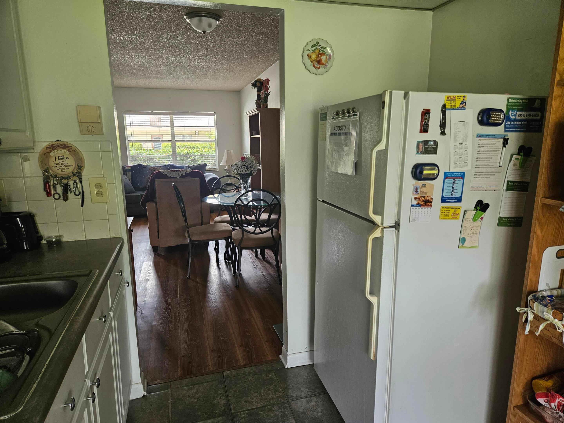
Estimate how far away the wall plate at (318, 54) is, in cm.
198.3
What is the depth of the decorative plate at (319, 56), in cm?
198.3
